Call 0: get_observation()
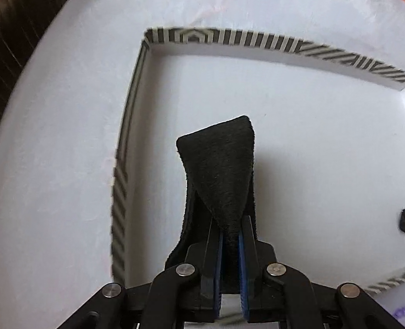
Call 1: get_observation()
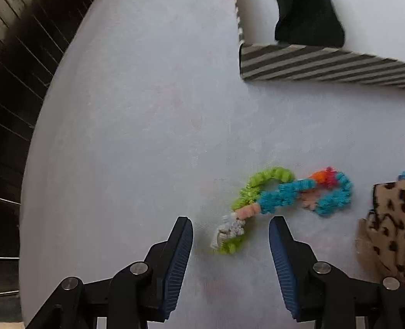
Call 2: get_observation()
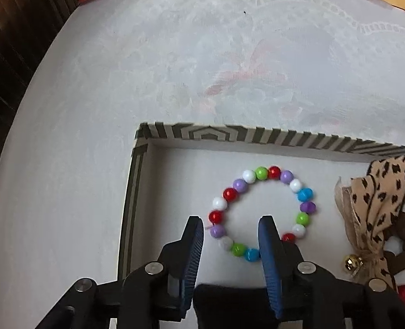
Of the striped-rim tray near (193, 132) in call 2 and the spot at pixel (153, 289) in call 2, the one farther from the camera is the striped-rim tray near (193, 132) in call 2.
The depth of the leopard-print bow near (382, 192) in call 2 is 12.4 cm.
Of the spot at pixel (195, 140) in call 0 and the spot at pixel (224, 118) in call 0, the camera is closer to the spot at pixel (195, 140) in call 0.
